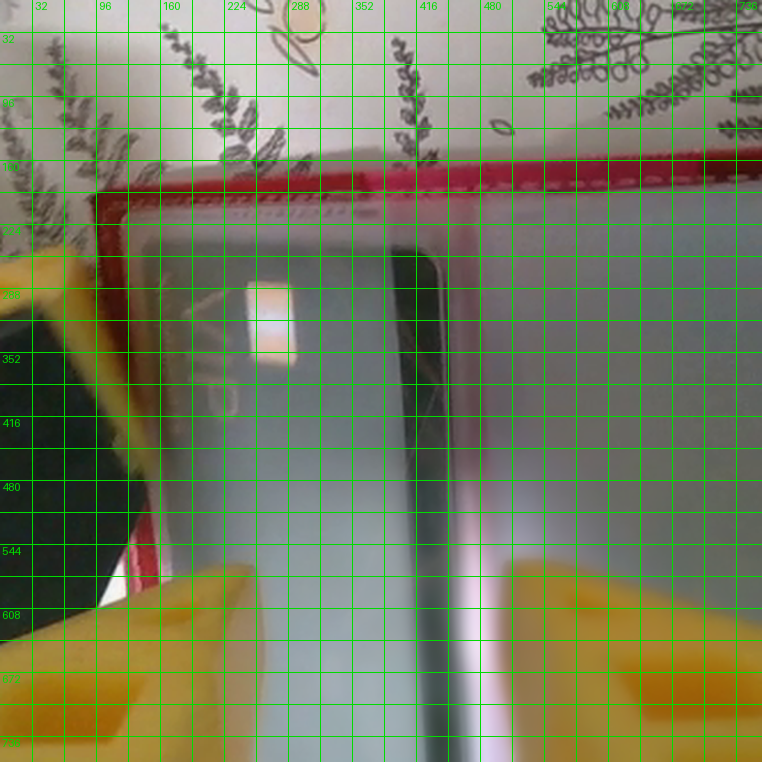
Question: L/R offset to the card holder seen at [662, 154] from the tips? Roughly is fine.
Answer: right 3 cm

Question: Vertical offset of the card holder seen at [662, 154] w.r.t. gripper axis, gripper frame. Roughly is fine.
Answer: up 4 cm

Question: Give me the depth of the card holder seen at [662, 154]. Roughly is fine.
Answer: 10 cm

